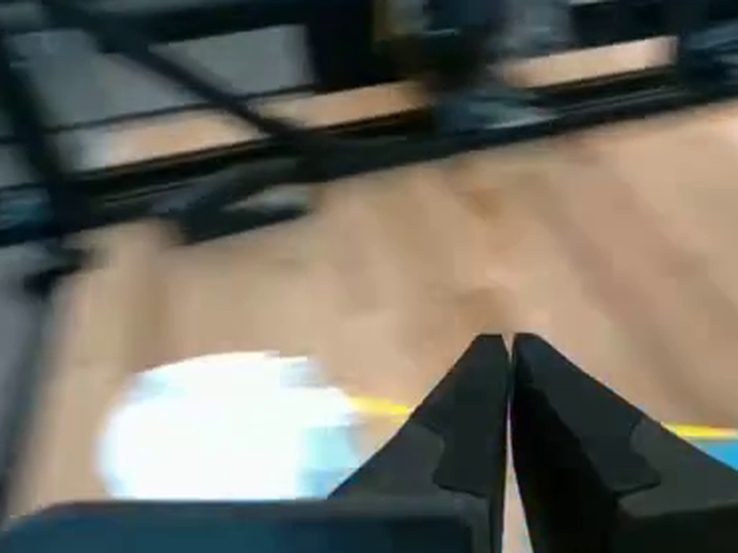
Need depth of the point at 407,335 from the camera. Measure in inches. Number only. 17.7
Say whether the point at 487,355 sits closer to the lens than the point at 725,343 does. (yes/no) Yes.
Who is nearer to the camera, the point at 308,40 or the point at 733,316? point at 733,316
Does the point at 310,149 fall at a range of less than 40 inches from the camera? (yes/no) Yes.
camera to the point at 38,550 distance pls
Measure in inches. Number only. 1.5
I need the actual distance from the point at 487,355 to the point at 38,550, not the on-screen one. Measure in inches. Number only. 2.5
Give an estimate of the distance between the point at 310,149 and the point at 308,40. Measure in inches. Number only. 13.3
